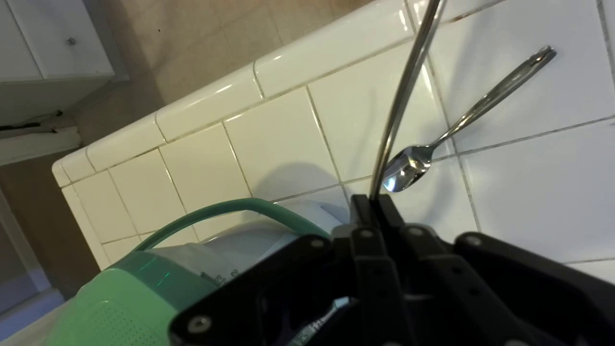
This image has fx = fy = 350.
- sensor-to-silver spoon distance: 12.2 inches
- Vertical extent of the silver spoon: 0.8 inches
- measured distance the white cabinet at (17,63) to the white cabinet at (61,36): 8.7 inches
